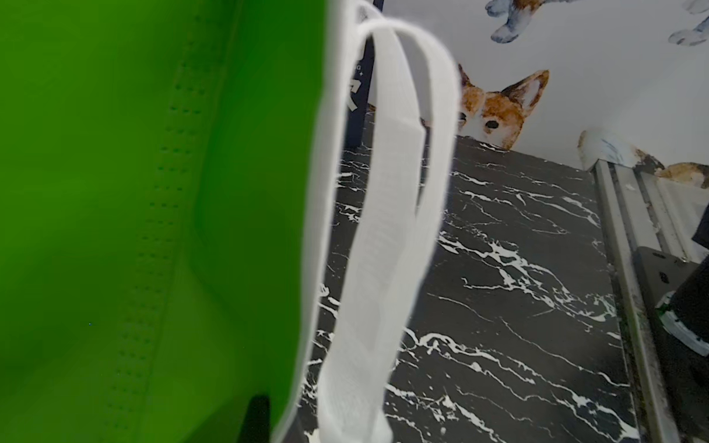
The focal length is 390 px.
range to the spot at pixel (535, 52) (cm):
61.0
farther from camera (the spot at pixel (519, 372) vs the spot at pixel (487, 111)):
spot at pixel (487, 111)
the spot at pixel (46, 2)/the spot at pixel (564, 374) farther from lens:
spot at pixel (564, 374)
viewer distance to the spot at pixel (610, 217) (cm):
53.7
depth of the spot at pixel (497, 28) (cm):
60.6
